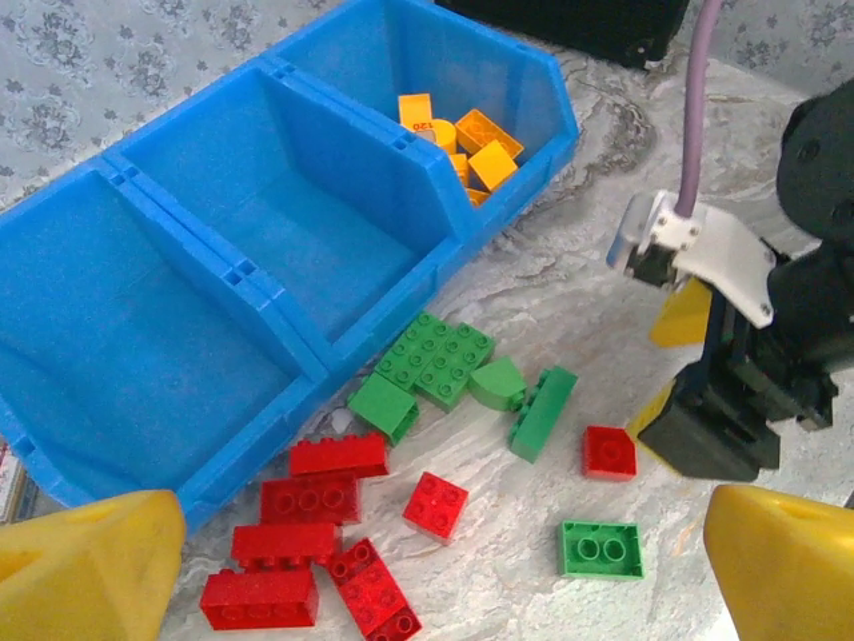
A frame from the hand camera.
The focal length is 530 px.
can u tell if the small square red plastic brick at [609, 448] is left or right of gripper right
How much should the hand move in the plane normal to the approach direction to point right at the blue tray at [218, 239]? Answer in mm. left by 146 mm / down by 28 mm
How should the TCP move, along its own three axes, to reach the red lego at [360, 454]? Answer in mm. left by 52 mm / down by 158 mm / forward by 207 mm
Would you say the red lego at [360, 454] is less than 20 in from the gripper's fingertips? yes
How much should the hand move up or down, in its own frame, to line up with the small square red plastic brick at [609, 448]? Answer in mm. down by 159 mm
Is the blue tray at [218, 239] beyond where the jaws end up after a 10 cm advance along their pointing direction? yes
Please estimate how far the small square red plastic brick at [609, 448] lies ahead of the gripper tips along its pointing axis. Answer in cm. 22 cm
